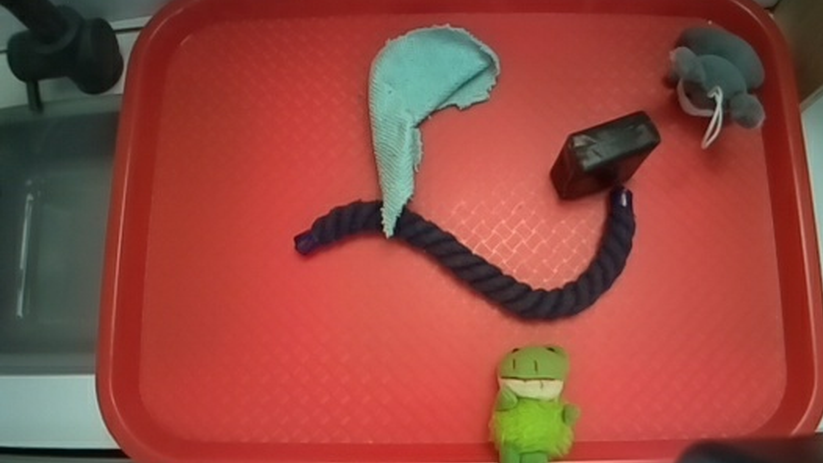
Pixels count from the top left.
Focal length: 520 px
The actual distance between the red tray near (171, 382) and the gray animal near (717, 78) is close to 35.3 cm.
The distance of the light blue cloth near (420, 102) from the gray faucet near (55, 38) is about 22.2 cm.
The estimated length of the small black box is 6.4 cm.
